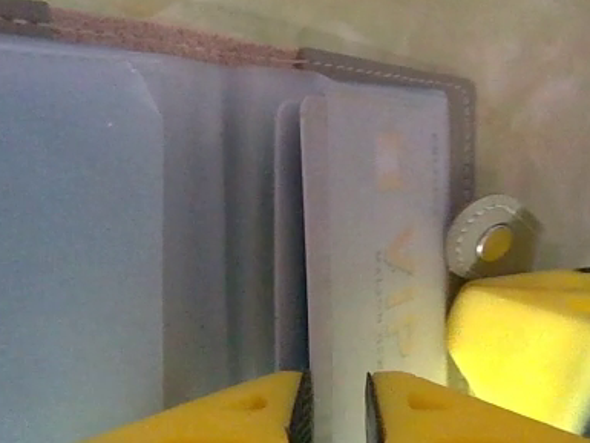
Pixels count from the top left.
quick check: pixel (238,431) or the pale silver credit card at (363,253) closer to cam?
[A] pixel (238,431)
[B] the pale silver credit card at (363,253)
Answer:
A
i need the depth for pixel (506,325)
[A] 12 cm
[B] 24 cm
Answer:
A
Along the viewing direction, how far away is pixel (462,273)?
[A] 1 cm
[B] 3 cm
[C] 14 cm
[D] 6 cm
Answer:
C
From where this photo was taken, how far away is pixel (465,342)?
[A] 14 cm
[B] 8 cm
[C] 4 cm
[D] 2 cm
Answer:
A
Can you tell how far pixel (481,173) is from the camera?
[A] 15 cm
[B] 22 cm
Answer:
A
